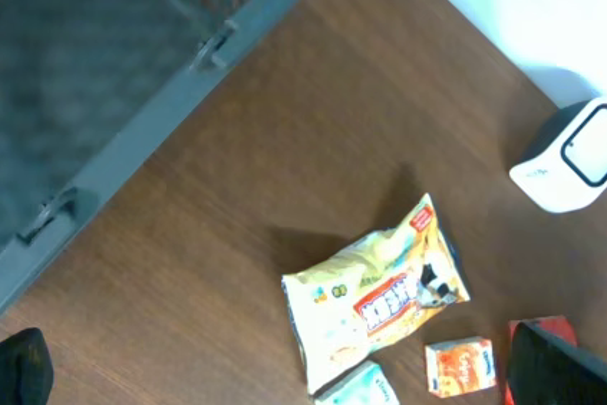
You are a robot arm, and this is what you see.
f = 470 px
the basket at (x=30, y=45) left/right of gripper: left
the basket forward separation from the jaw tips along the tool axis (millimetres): 367
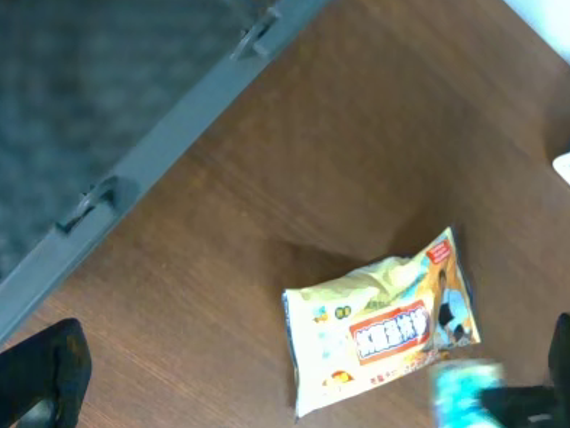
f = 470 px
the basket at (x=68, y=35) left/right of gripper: left
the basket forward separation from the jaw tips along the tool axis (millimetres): 369
